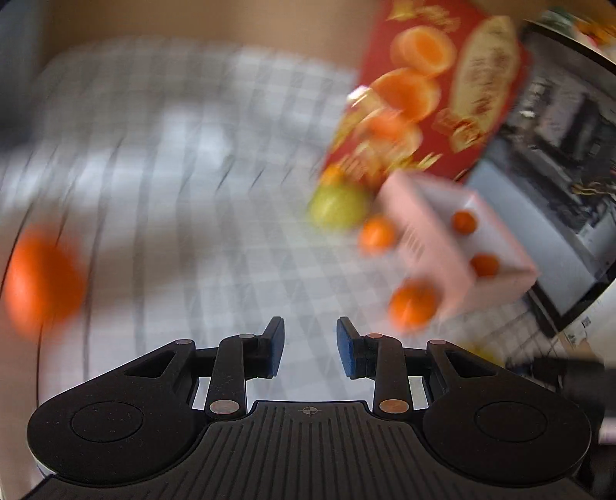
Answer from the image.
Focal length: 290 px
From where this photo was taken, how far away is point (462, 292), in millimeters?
262 mm.
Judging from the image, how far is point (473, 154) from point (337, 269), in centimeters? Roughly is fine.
30 cm.
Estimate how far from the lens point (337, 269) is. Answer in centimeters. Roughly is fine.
30 cm.
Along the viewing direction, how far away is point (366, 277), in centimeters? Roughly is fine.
31 cm.
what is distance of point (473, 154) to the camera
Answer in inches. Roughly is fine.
15 in.
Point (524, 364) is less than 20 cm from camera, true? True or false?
False.
